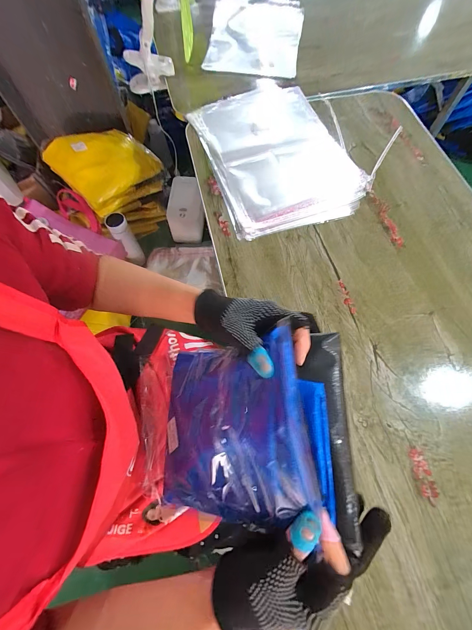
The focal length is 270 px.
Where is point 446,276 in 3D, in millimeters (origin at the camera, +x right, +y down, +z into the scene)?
(408, -75, 521)

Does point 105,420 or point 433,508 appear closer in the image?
point 105,420

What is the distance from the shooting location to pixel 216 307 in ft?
1.01

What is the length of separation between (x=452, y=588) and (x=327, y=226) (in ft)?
1.91

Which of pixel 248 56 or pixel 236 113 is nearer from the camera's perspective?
pixel 236 113

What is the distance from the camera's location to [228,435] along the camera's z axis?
26.9 cm

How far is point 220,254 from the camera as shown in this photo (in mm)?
531

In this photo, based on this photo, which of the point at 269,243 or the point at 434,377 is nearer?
the point at 434,377

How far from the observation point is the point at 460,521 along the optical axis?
14.66 inches

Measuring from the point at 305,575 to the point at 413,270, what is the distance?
518 mm

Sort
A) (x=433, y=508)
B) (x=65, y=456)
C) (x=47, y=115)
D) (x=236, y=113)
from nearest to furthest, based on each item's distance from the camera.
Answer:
(x=65, y=456) < (x=433, y=508) < (x=236, y=113) < (x=47, y=115)

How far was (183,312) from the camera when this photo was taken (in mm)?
345

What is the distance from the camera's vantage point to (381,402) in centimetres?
43.0

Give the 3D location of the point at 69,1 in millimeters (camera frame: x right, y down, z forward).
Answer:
(-387, -726, 624)

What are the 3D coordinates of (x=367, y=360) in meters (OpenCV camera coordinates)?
(0.223, 0.078, 0.455)

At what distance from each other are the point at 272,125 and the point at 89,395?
2.360 feet

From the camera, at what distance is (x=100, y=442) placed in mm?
251

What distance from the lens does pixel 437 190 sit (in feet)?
1.99

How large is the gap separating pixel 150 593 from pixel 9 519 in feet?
0.61

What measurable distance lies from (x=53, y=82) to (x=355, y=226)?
0.97 m

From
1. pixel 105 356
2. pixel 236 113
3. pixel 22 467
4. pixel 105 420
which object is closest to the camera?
pixel 22 467

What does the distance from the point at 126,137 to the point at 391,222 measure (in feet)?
2.69

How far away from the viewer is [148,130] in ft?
3.36
